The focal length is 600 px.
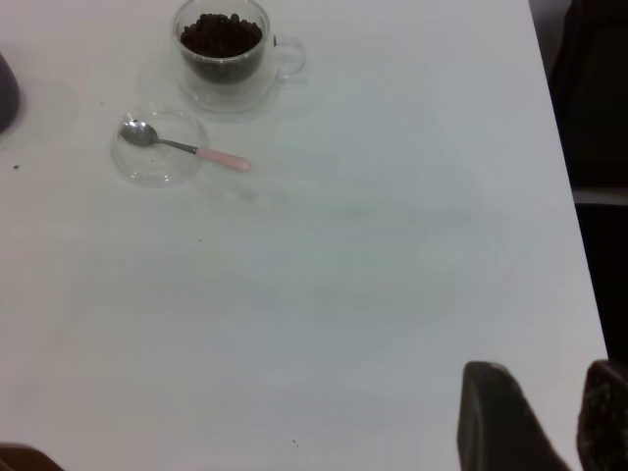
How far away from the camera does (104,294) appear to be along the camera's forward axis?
48.6 centimetres

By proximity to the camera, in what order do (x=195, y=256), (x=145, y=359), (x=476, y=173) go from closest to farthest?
(x=145, y=359) < (x=195, y=256) < (x=476, y=173)

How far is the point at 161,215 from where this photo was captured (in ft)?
1.72

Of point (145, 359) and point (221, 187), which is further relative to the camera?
point (221, 187)

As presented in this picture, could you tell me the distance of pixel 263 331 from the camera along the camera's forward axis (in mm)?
478

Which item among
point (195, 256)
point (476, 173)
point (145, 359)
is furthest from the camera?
point (476, 173)

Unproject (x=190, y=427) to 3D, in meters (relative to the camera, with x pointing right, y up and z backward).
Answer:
(-0.086, -0.137, -0.440)

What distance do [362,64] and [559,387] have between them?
0.36m

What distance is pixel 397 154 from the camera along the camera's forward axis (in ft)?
1.86

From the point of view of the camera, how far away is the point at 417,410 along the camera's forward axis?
0.45 meters

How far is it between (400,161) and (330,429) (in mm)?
256

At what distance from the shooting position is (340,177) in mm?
552

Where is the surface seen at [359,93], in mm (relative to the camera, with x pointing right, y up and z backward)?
(51, 148, -600)

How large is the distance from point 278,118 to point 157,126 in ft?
0.38

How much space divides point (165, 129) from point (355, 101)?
7.38 inches

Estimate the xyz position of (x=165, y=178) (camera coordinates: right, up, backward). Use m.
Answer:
(-0.130, 0.057, -0.541)

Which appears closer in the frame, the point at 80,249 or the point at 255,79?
the point at 80,249

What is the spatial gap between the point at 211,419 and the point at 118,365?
3.30 inches

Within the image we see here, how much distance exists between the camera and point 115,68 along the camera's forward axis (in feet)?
1.96

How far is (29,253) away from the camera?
49.9 cm

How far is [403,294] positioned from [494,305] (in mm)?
75

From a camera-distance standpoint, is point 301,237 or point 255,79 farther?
point 255,79

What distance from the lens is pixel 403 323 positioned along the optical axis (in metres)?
0.49
